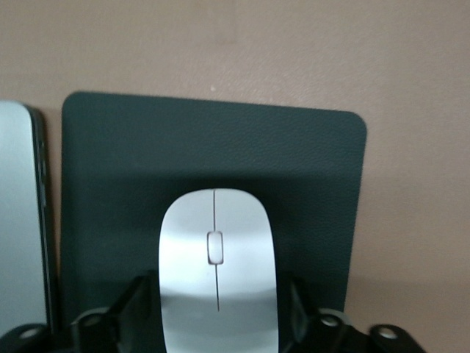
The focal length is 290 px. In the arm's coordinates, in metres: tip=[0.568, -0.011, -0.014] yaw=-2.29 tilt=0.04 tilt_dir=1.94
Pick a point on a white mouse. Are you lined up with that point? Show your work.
White mouse: pixel (217, 265)
Spot straight below the gripper: (219, 287)
Gap right in the picture ≈ 0.003 m
Gap up in the picture ≈ 0.027 m
Picture right, in the arm's axes = (cos(yaw), sin(yaw)) = (cos(-2.29), sin(-2.29)) = (-0.659, -0.752)
Picture up, in the arm's axes = (-sin(yaw), cos(yaw)) = (0.752, -0.659)
Move = gap right × picture right + gap up × picture up = 0.003 × (-0.659, -0.752) + 0.027 × (0.752, -0.659) = (0.018, -0.020) m
Target = tip + move = (0.568, -0.011) + (0.018, -0.020) = (0.586, -0.031) m
Length of the move = √(0.018² + (-0.020)²) = 0.027 m
Lined up (within 0.02 m)? 0.027 ≥ 0.02, so no
